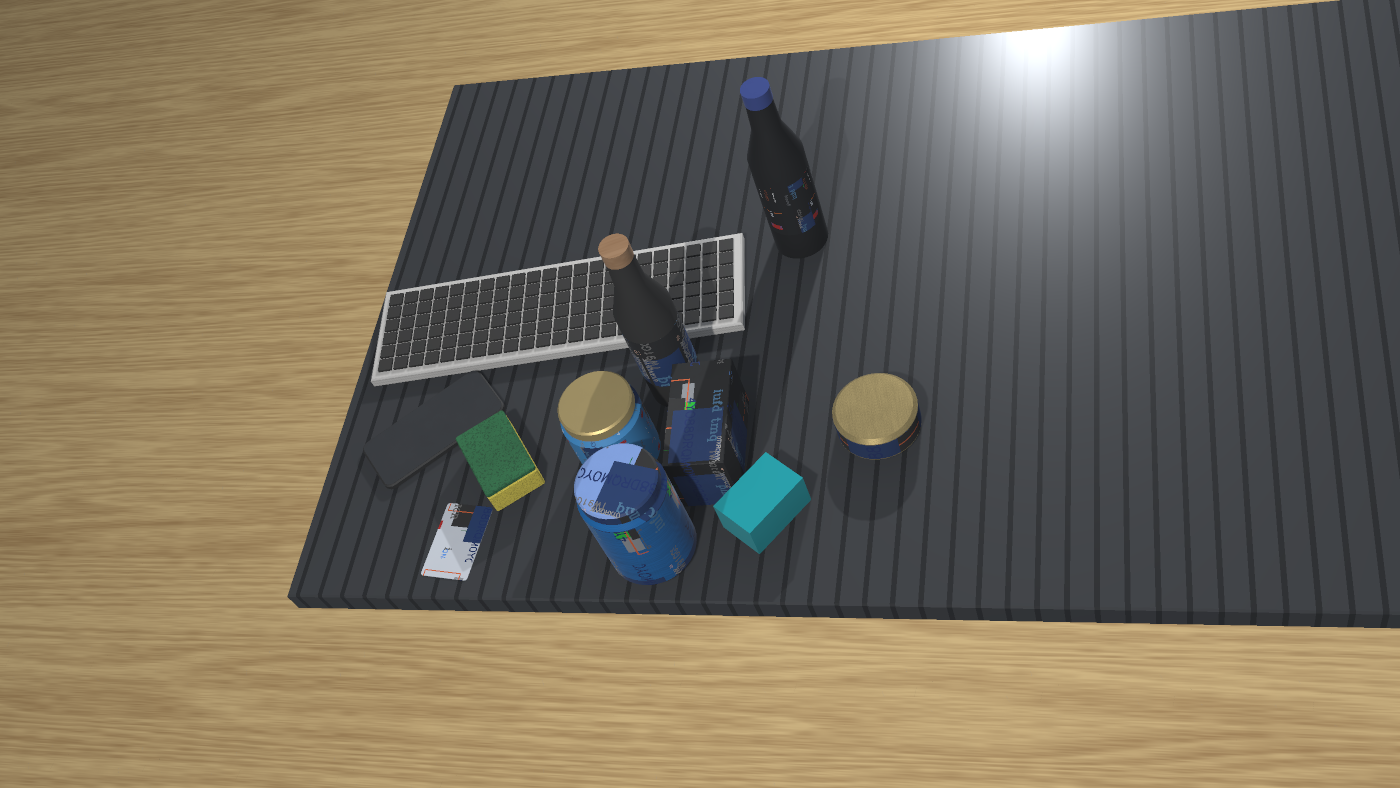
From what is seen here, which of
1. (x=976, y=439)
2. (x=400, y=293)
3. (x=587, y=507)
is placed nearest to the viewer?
(x=587, y=507)

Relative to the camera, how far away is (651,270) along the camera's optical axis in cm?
165.9

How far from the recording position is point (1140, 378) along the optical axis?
143.2 cm

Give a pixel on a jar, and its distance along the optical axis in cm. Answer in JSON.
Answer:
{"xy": [635, 514], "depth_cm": 134.4}

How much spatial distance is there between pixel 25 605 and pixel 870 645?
1.544 m

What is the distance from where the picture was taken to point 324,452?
2690 millimetres

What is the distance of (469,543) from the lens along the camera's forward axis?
1.528m

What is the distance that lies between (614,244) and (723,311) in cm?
23.2

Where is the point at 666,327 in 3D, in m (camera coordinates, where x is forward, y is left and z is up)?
(1.462, 0.033, 0.066)

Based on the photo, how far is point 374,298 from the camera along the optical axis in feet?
9.455

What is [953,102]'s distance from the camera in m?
1.704

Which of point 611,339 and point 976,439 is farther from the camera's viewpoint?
point 611,339

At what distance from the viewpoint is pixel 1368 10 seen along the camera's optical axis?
162.1 cm

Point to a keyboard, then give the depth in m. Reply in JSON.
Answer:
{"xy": [550, 311], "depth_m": 1.660}

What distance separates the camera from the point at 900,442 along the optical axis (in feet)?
4.718

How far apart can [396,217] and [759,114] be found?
5.469 feet

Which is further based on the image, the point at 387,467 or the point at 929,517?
the point at 387,467

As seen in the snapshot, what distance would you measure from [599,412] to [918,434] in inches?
12.43

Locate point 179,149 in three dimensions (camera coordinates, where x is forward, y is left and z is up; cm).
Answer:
(331.2, 116.6, 54.8)
